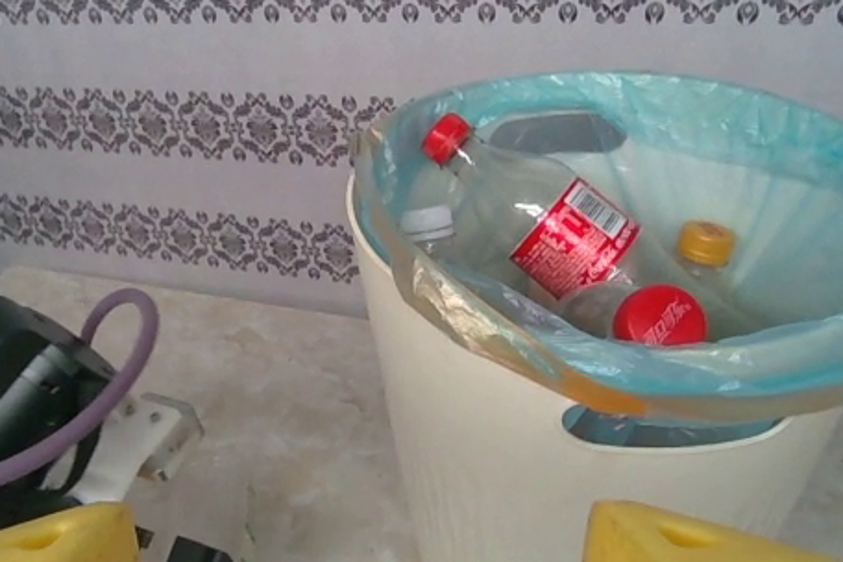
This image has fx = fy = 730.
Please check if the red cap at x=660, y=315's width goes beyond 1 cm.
Yep.
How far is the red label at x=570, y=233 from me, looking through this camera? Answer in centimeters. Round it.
Looks like 39 cm.
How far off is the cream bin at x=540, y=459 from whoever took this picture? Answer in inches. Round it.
I'd say 12 in.
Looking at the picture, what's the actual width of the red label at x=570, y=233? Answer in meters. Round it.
Around 0.05 m, I'd say.
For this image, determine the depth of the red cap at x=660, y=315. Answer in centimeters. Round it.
Roughly 26 cm.
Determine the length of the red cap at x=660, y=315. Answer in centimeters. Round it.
About 3 cm, I think.
